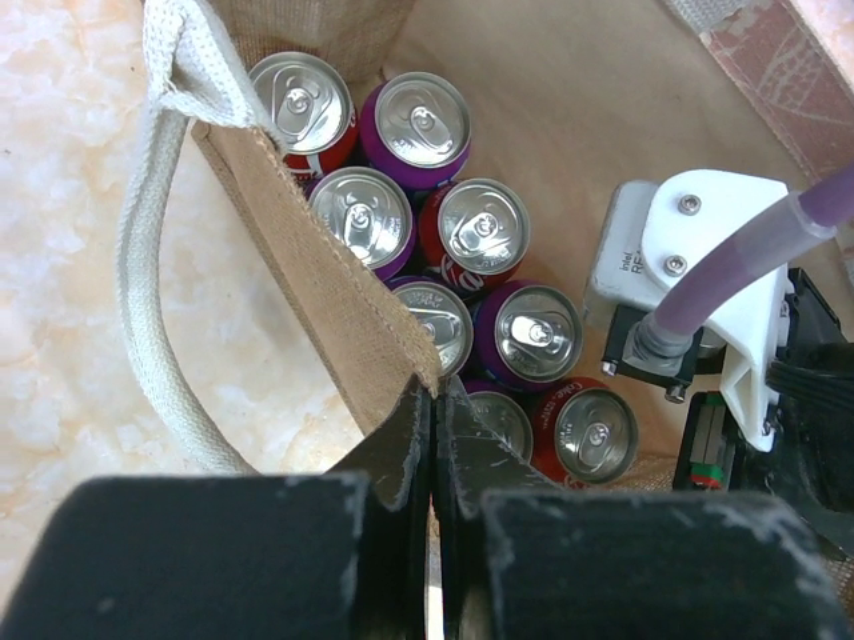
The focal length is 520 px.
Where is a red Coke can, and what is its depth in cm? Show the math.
Location: (473, 220)
Opposite edges: (456, 182), (495, 286)
Span in the image = √((495 - 456)² + (286 - 182)²) = 111 px
True span ≈ 5.9 cm
Distance = focal length · true span / span in the image = 520 · 5.9 / 111 = 27.6 cm
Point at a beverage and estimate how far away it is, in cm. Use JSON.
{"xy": [307, 99], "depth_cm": 25.7}
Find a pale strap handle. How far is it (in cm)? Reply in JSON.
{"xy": [196, 76], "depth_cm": 11.3}
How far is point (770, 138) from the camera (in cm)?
18.4
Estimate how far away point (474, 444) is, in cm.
9.3
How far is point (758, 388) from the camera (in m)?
0.135
